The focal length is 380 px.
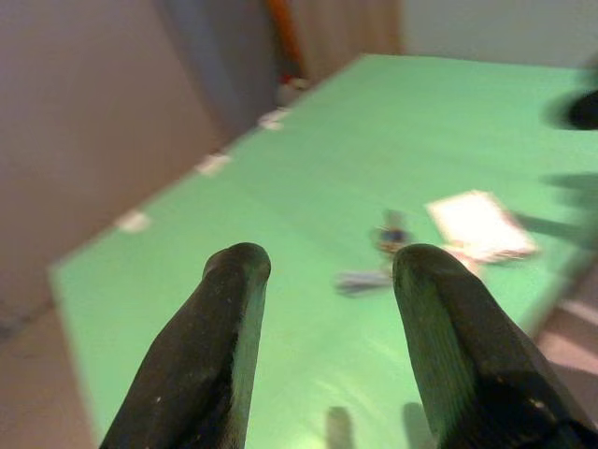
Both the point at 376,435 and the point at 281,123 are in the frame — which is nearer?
the point at 376,435

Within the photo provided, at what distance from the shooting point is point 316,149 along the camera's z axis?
1.725ft

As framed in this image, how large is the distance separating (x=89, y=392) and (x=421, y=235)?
0.34 meters

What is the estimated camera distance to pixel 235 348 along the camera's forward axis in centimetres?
6.3

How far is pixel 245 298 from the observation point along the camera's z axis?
7.3 centimetres

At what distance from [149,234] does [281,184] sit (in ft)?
0.63

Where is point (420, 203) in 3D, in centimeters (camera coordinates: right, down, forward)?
(11.8, -2.2, 38.2)

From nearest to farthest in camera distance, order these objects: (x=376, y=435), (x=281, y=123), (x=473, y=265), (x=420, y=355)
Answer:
1. (x=420, y=355)
2. (x=376, y=435)
3. (x=473, y=265)
4. (x=281, y=123)

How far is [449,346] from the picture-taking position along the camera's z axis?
6.7cm

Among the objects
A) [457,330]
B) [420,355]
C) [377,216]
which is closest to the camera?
[457,330]

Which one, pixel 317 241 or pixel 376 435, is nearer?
pixel 376 435

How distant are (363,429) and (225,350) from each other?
0.753ft

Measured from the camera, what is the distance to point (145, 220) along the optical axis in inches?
21.36

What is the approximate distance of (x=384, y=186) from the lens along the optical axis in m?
0.42

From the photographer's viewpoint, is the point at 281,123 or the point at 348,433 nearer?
the point at 348,433

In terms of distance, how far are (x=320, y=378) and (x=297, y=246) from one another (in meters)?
0.14

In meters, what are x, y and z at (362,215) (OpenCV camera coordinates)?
(0.061, -0.010, 0.396)

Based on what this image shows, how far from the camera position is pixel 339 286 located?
33.8 centimetres

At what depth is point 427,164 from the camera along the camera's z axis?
16.70 inches

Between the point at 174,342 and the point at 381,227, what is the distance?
1.072 feet

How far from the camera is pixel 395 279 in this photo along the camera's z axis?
0.10 meters

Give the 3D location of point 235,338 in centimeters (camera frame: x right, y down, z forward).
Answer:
(-1.1, 1.9, 6.4)

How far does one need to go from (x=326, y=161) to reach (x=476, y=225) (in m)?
0.22
